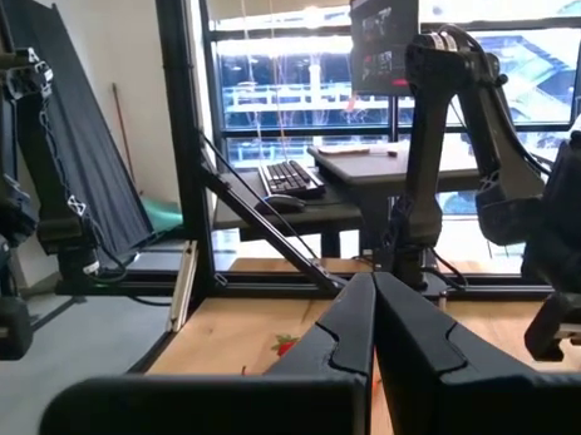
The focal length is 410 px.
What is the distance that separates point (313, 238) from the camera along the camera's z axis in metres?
1.005

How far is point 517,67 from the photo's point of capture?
10.482ft

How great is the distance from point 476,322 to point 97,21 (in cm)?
370.2

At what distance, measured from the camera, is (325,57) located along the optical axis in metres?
3.392

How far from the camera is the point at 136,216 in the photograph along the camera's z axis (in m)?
3.313

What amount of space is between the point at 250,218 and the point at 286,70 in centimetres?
307.0

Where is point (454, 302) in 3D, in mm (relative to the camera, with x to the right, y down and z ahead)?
(275, 143, 651)

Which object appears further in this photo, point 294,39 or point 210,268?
point 294,39

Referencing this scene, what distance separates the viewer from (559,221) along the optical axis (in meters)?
0.343

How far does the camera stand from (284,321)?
64.1 centimetres

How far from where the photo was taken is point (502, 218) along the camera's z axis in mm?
401

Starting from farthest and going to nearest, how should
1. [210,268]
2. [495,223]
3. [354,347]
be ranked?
[210,268]
[495,223]
[354,347]

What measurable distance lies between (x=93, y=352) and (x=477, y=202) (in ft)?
6.948

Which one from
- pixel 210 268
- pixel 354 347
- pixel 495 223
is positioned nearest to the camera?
pixel 354 347

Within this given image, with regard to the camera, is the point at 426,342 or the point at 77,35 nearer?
the point at 426,342

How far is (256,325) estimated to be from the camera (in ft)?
2.087

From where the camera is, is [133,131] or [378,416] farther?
[133,131]

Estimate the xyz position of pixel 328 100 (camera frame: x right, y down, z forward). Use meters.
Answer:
(0.331, -1.006, 3.471)

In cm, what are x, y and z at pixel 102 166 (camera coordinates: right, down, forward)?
(-130.6, -36.1, 299.6)

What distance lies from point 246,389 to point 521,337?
0.625 metres

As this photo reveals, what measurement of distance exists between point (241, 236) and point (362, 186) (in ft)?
1.035

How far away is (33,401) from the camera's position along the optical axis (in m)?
1.770

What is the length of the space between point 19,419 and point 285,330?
1.587 metres
